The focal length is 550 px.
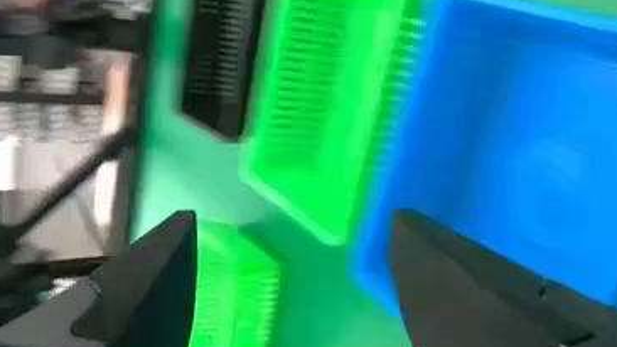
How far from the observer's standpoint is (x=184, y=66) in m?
0.49

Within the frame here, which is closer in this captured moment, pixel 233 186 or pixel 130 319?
pixel 130 319

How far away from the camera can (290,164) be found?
1.336 feet

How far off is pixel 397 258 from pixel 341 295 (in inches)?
12.60

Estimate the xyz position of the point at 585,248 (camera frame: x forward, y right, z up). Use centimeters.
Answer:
(26.4, 12.3, -3.3)

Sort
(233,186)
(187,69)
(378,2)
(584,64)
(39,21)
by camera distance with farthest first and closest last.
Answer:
(39,21), (233,186), (187,69), (378,2), (584,64)

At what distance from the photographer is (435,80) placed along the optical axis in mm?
257

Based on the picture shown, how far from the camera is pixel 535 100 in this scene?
0.902 ft

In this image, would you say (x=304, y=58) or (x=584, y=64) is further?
(x=304, y=58)

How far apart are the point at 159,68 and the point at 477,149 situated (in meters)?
0.51

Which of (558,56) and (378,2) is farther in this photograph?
(378,2)

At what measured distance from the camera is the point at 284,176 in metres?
0.40

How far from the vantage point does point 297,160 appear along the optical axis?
40.9 centimetres

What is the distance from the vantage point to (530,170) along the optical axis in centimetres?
28.2

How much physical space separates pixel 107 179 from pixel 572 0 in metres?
0.71

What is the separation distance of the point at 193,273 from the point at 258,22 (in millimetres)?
336

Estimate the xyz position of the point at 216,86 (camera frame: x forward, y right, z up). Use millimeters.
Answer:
(508, -88, 82)

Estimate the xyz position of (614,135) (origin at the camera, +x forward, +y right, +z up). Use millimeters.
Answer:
(251, 130, 17)

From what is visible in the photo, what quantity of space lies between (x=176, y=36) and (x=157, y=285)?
24.70 inches

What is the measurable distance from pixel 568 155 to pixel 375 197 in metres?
0.09

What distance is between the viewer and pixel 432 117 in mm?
265

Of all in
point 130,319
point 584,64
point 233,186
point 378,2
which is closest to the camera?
point 130,319

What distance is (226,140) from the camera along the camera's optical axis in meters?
0.44
